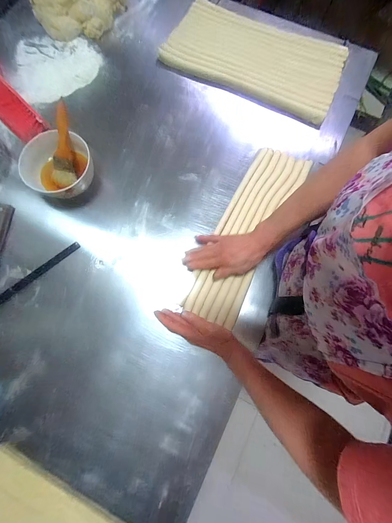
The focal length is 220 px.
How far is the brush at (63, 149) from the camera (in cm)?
49.7
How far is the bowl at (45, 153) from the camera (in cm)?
51.3
